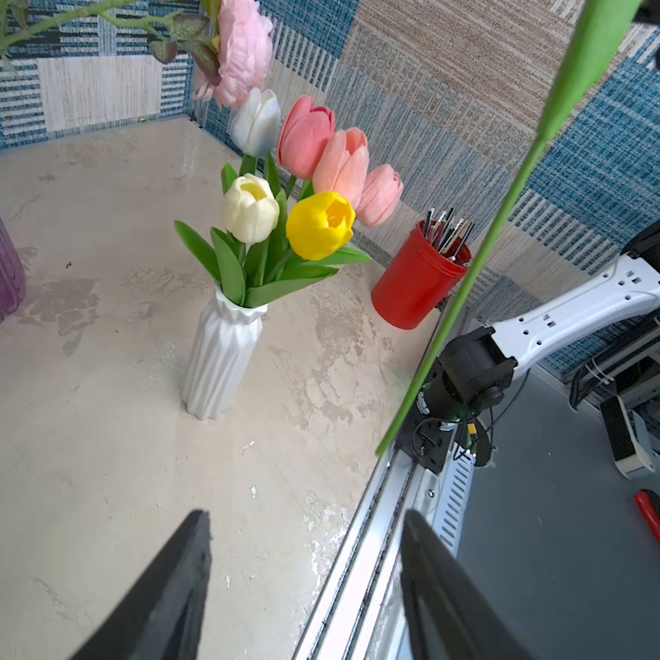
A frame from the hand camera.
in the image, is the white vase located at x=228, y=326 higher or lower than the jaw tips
In the image, the white vase located at x=228, y=326 appears higher than the jaw tips.
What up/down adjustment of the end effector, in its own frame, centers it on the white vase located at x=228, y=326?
It's 6.3 centimetres down.
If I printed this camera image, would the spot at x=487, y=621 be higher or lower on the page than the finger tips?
In the camera image, the spot at x=487, y=621 appears lower than the finger tips.
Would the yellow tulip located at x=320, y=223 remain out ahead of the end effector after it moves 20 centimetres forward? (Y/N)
N
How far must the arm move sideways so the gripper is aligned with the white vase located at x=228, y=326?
It comes to 7.0 centimetres left.
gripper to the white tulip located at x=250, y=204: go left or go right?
Looks like left.
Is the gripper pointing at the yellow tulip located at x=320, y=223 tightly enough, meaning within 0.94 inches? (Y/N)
N
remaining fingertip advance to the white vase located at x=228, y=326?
22.5 centimetres from the fingertips.
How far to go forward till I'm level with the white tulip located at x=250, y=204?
Close to 15.5 centimetres.
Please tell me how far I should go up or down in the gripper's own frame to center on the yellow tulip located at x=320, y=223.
Move 4.0 centimetres up.
